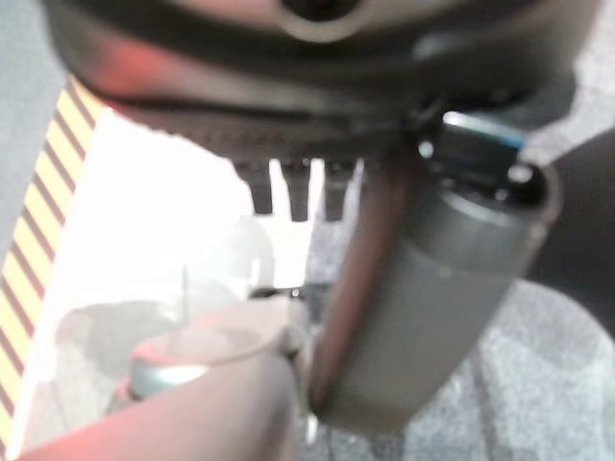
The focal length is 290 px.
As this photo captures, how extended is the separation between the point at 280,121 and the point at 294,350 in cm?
15.8

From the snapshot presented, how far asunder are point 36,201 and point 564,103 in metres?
0.683

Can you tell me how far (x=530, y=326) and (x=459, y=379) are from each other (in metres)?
0.168

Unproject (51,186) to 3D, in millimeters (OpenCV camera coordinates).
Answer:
(-460, -94, 493)

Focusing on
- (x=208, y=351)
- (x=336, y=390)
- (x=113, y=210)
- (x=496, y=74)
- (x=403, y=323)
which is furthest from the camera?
(x=113, y=210)

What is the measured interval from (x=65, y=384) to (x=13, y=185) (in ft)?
1.121

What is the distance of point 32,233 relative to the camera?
1.580 ft

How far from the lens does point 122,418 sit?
90 mm

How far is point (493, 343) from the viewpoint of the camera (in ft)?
1.697

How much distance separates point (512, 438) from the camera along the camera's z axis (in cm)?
49.5

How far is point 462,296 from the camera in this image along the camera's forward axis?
0.234 ft

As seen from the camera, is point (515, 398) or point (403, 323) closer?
point (403, 323)

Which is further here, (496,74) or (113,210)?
(113,210)

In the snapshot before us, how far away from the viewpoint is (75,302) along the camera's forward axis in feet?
1.563

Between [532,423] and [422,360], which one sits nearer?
[422,360]

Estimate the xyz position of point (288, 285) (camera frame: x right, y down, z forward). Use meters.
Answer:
(-0.057, 0.076, 0.504)

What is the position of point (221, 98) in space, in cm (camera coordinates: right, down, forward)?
(-2.1, -3.0, 6.1)

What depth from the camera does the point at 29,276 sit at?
0.474 m

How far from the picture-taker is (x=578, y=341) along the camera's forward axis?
53.5 cm

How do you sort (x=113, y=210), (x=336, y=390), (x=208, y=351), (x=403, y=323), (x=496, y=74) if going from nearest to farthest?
(x=496, y=74)
(x=403, y=323)
(x=336, y=390)
(x=208, y=351)
(x=113, y=210)

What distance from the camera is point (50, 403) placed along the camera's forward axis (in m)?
0.452

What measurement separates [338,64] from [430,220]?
37 millimetres

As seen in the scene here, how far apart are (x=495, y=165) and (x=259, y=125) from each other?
51 millimetres
